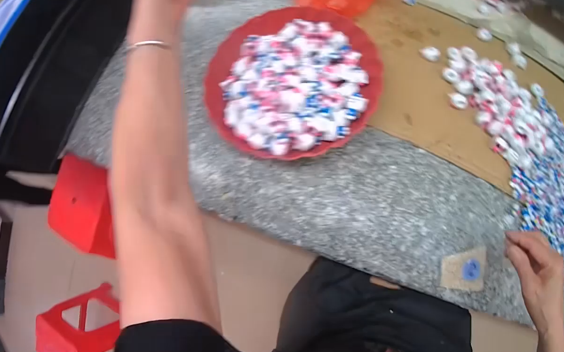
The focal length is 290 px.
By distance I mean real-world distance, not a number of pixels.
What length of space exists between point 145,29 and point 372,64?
285 mm

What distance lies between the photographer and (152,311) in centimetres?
16.1

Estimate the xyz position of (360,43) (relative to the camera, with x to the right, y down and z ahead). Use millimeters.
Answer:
(114, -195, 380)

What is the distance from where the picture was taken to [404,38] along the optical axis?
0.406 meters

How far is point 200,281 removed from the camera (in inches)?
8.10

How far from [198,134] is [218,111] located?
0.208ft

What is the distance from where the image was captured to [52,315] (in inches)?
28.88

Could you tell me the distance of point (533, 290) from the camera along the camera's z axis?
20.3cm

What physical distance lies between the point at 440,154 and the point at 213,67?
0.352 metres

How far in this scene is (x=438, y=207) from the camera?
35.5cm

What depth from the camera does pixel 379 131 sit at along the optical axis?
15.41 inches

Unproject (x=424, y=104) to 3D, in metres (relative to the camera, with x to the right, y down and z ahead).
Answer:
(0.208, -0.111, 0.382)

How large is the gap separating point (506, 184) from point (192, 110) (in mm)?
493

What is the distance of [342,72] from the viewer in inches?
14.84

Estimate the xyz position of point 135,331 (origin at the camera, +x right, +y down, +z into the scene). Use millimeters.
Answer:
(-100, 103, 157)

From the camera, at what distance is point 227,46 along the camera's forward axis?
410 mm
